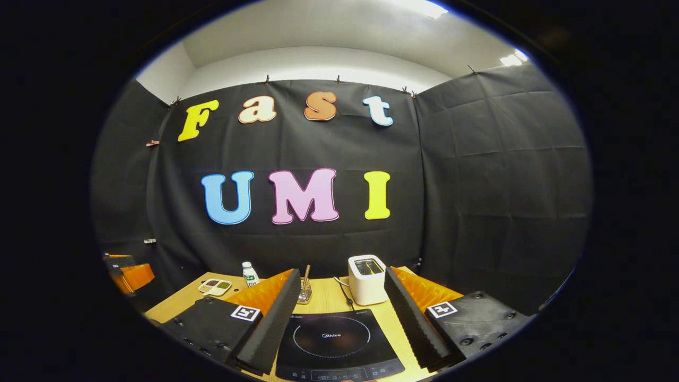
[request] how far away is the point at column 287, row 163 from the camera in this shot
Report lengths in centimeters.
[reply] ~90.2 cm
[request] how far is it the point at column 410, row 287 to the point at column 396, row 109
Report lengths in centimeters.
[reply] ~143.5 cm
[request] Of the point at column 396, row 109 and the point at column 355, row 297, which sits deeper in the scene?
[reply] the point at column 396, row 109
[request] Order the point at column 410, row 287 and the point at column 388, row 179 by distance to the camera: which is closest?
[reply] the point at column 410, row 287
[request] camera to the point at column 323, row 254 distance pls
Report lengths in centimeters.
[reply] ~92.2 cm
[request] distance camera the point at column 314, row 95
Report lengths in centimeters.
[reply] ~98.9 cm
